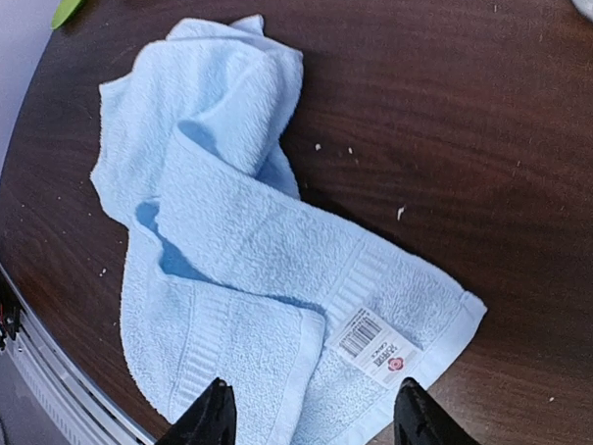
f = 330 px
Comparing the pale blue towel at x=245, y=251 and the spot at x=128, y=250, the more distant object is the spot at x=128, y=250.
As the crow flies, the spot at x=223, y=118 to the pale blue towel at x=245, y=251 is 83 mm.
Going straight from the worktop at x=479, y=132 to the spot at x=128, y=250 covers 255 mm.
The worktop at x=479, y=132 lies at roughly 166 mm from the camera.
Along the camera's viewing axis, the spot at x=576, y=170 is 139 mm out.
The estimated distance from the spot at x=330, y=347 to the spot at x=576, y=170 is 177 mm.
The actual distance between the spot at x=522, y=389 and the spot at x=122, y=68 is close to 457 mm.
